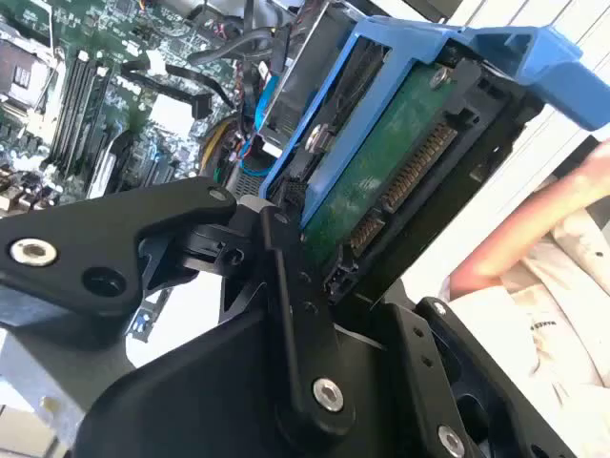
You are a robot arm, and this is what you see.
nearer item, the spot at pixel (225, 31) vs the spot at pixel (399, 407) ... spot at pixel (399, 407)
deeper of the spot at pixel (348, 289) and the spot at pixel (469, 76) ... spot at pixel (348, 289)
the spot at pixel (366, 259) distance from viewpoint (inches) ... 4.2
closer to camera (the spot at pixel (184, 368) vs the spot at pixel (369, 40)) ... spot at pixel (184, 368)
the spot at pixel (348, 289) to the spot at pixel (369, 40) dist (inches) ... 4.0
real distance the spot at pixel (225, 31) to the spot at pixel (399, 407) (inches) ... 15.5
